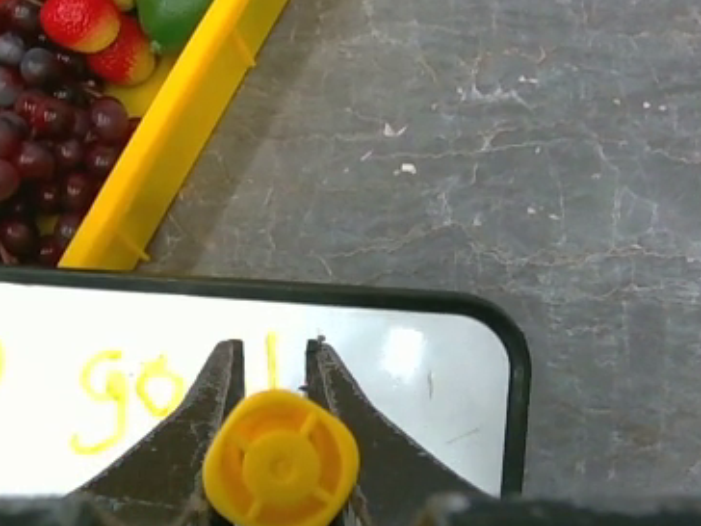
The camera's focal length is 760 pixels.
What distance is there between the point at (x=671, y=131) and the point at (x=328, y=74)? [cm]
17.6

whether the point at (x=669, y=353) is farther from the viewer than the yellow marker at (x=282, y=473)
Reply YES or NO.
YES.

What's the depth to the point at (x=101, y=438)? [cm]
23.7

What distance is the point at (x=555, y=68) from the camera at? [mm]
393

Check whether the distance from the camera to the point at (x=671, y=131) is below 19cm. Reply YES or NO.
NO.

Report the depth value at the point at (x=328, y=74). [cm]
41.8

